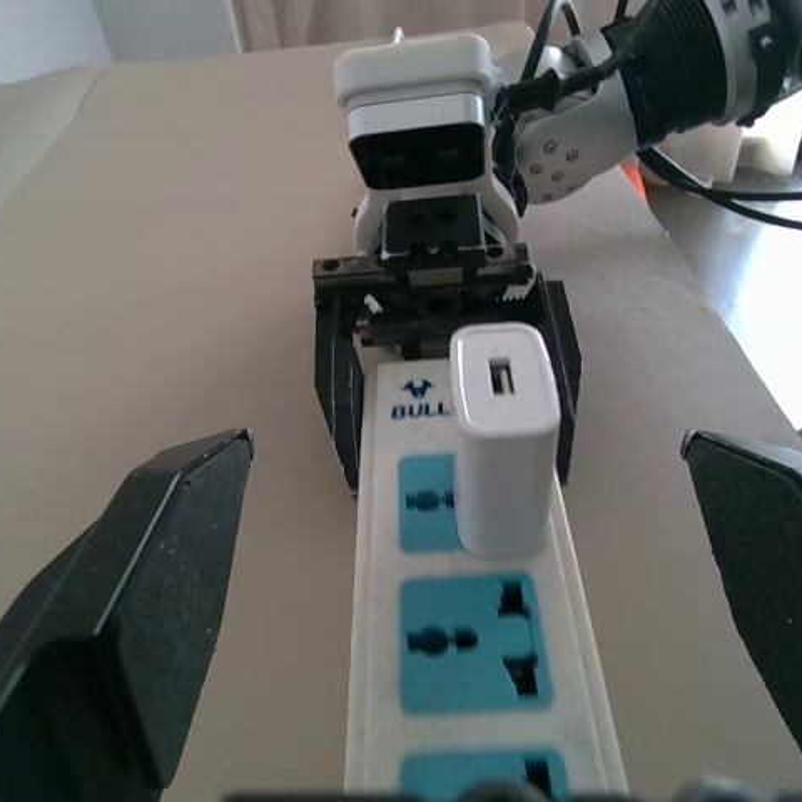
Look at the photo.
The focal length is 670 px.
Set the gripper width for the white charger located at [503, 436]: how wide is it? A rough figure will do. 0.02 m.
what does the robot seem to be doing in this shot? One arm seems to be holding a power strip steady while the other gripper goes for the white charger on it.
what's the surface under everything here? A plain beige or tan tabletop.
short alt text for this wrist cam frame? Robot arms with charger and power strip
